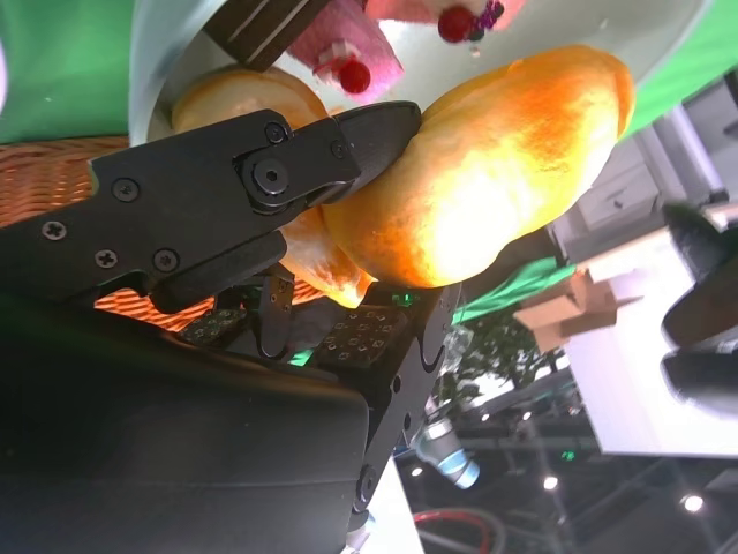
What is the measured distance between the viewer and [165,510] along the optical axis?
55 millimetres

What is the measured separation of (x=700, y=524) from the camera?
3.914 metres

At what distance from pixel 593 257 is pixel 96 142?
2.089m

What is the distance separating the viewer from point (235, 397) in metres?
0.062

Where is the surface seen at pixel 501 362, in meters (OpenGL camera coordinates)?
(1.401, -0.969, -4.995)

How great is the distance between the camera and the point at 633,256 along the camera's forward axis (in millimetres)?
2037

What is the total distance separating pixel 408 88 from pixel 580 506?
5.849m

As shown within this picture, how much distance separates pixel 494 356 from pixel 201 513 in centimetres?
518.9

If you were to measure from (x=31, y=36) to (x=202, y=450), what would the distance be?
0.193 meters

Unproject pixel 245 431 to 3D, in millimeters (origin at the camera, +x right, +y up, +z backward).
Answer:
(-18, -22, -62)

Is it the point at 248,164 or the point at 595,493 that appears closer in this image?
the point at 248,164

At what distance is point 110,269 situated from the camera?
6.6cm

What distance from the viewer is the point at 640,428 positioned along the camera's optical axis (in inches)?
98.28

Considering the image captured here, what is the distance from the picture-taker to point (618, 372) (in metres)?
2.505

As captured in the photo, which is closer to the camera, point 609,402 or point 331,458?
point 331,458

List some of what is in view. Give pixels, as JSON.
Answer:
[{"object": "bread", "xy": [486, 173]}]

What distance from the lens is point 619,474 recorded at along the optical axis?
17.362 feet

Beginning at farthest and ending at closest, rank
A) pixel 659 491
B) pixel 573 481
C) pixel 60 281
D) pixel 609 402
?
pixel 573 481 → pixel 659 491 → pixel 609 402 → pixel 60 281
